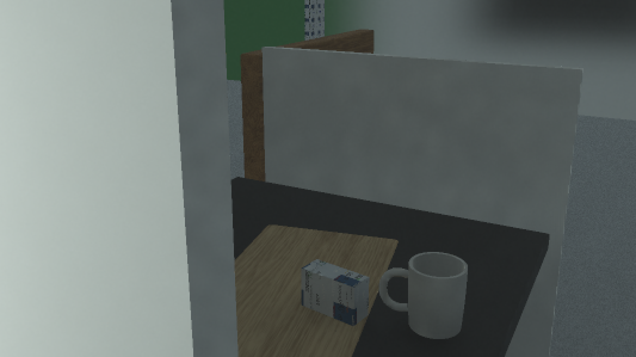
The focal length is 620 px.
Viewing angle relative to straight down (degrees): 71
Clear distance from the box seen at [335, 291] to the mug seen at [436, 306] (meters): 0.014
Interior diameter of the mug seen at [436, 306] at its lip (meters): 0.063
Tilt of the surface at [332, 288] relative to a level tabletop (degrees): 90
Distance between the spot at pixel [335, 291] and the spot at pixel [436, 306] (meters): 0.125
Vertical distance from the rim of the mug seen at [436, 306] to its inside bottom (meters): 0.079
